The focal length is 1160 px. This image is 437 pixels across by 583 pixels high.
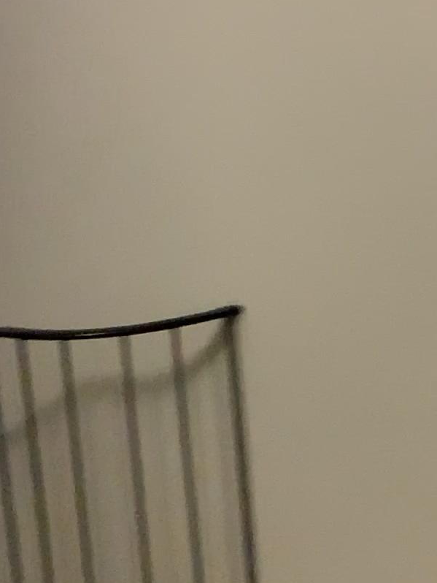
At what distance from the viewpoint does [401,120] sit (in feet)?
7.31

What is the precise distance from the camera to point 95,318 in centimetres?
311

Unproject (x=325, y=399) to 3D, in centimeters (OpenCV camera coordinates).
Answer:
(23, 24, 254)

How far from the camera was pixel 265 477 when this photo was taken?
273cm

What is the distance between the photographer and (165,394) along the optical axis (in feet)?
9.84

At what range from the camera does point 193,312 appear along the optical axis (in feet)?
9.14

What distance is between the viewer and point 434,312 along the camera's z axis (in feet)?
7.43

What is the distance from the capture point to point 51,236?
319 centimetres

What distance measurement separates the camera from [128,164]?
2885mm

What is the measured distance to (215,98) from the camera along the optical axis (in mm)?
2609
